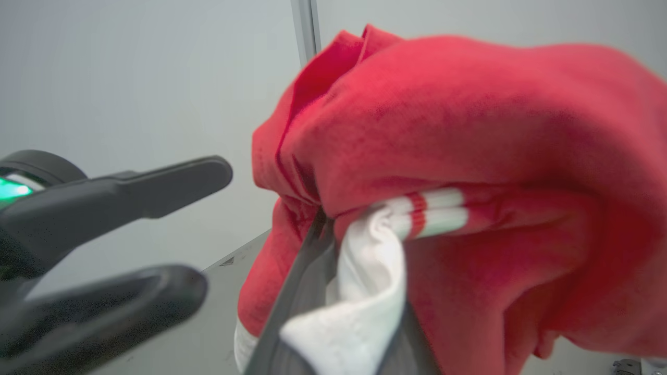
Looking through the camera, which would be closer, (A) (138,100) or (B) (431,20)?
(A) (138,100)

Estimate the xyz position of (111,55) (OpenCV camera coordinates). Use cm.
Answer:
(-41.5, -28.0, 45.0)

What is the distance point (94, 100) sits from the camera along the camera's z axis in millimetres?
445

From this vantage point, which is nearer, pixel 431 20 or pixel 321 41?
pixel 431 20

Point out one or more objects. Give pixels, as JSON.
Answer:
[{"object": "clothing", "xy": [469, 129]}]

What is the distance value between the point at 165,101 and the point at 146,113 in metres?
0.047

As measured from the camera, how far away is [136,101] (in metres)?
0.493

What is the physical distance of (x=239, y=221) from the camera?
0.752m

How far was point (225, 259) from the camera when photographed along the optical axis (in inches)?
29.30

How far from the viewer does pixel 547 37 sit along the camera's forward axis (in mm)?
486

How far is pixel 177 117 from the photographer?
21.61 inches

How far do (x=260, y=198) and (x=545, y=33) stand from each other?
2.598 feet

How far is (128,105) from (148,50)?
11.8 centimetres

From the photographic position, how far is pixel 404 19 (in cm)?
65.8

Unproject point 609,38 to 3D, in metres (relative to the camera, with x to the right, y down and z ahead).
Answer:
(0.504, -0.305, 0.424)

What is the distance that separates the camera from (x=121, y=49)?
457mm

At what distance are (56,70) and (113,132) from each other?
126mm
